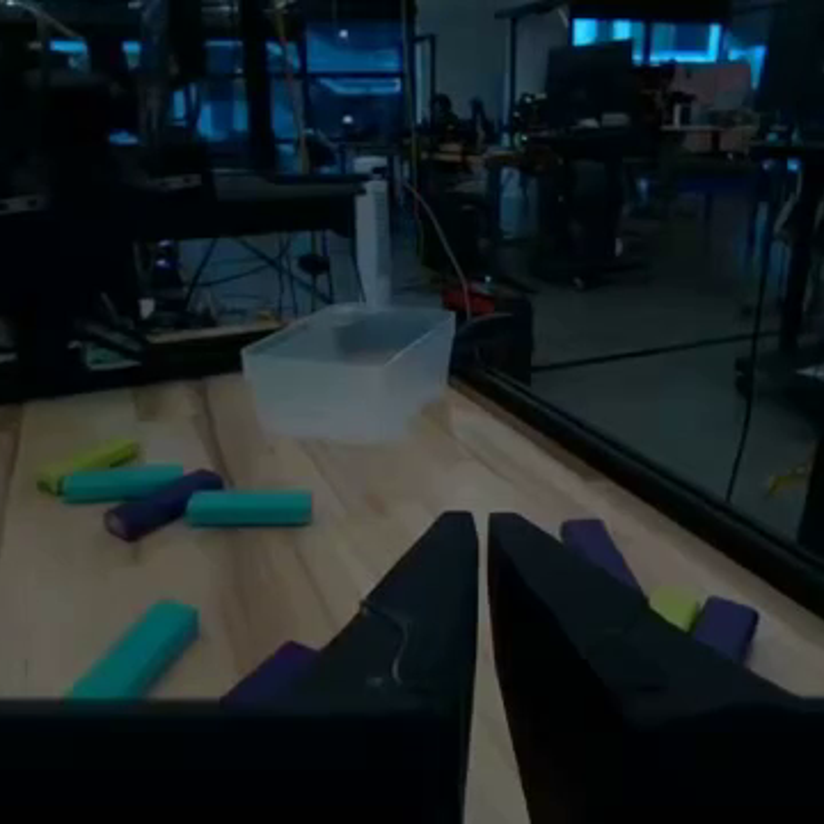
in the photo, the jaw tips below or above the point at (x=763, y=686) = above
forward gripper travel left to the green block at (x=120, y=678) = 16 cm
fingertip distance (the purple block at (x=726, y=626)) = 28 cm
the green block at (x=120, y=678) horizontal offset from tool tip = 14 cm to the left
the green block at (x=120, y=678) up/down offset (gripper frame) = 16 cm down
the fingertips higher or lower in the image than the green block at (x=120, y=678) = higher
